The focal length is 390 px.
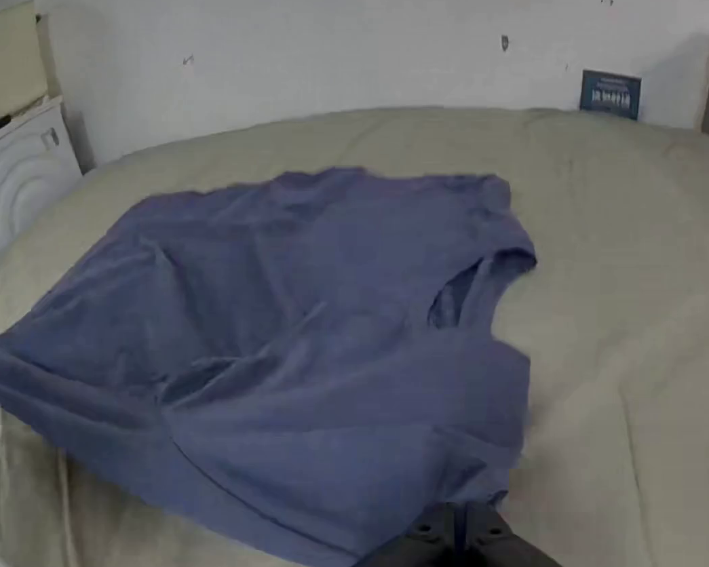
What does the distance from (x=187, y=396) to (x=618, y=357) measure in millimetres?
295

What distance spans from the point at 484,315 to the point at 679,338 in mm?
156

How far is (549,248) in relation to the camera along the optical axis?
328 mm

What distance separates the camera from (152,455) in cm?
20.8

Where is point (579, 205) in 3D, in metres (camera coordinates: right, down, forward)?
(0.247, -0.097, 0.382)

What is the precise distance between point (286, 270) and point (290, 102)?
1002mm

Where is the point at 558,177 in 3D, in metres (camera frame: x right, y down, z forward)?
(0.259, -0.150, 0.450)

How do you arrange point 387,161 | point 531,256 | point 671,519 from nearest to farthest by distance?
point 671,519 → point 531,256 → point 387,161

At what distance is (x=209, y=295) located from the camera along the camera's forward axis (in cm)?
31.7

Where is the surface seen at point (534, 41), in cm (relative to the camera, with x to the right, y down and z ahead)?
(42.5, -67.4, 84.0)

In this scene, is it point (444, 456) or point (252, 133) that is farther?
point (252, 133)

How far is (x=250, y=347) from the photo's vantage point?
27.5 cm

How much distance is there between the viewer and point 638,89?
80.1 centimetres

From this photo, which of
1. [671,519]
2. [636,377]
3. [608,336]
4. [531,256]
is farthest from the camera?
[531,256]

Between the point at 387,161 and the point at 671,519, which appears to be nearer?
the point at 671,519

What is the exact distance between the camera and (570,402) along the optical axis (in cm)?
20.0

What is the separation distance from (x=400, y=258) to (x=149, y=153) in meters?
1.21

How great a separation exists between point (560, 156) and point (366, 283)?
0.42m

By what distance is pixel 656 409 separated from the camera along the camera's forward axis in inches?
6.99

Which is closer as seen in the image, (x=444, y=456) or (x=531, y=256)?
(x=444, y=456)

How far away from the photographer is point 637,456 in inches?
6.26

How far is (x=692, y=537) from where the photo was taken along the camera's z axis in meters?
0.11

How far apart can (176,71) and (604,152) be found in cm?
130.5
